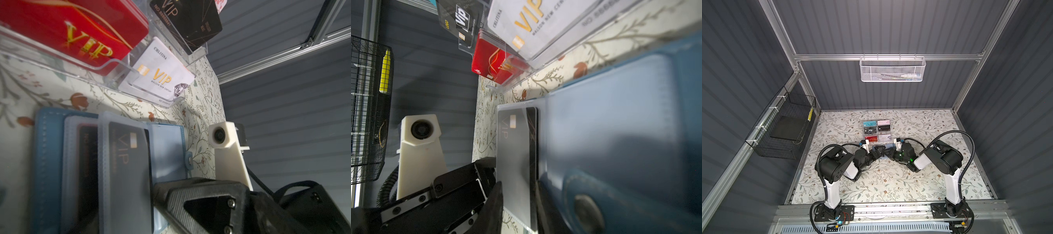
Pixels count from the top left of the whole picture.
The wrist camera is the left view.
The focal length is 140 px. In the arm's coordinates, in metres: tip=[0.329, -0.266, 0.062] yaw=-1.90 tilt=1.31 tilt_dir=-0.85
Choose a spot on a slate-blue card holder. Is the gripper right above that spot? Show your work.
Slate-blue card holder: at (46, 161)
Where the gripper would land: (127, 203)
Error right in the image ≈ -0.065 m
Error up in the image ≈ 0.017 m
Image right, in the arm's axes = (cos(yaw), sin(yaw)) = (cos(-1.90), sin(-1.90)) = (-0.323, -0.946)
Image up, in the arm's axes = (-sin(yaw), cos(yaw)) = (0.946, -0.323)
Move = error right * image right + error up * image up = -0.065 * (-0.323, -0.946) + 0.017 * (0.946, -0.323) = (0.037, 0.056) m
New position = tip + move = (0.329, -0.266) + (0.037, 0.056) = (0.366, -0.210) m
Length of the move = sqrt(0.037^2 + 0.056^2) = 0.067 m
Lined up (within 0.02 m)? 0.067 >= 0.02, so no
